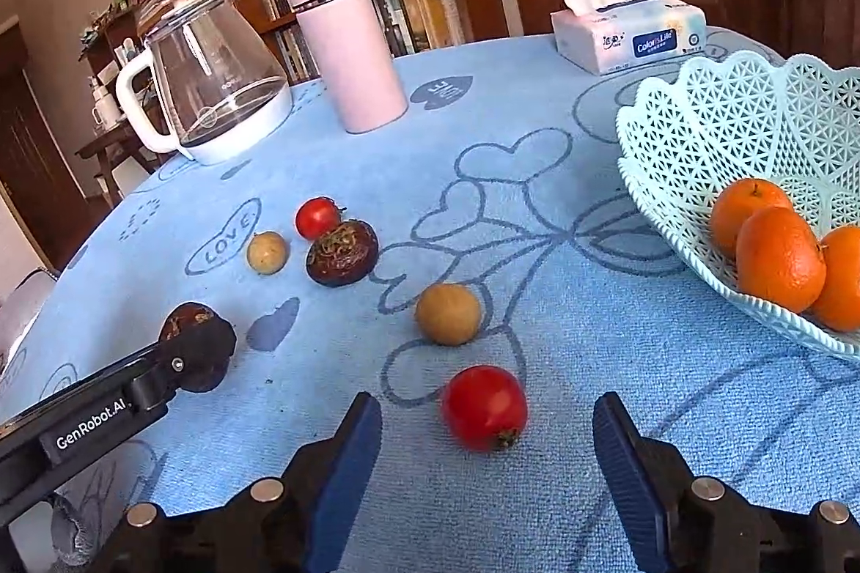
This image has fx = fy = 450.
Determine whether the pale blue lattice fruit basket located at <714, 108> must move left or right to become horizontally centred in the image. Left
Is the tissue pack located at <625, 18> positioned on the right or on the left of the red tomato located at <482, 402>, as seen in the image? Right
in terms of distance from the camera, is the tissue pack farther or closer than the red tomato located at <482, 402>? Farther
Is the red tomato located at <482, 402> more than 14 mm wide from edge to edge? Yes
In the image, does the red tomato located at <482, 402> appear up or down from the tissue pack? Down
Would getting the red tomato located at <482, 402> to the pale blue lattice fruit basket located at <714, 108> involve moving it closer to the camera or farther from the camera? Farther
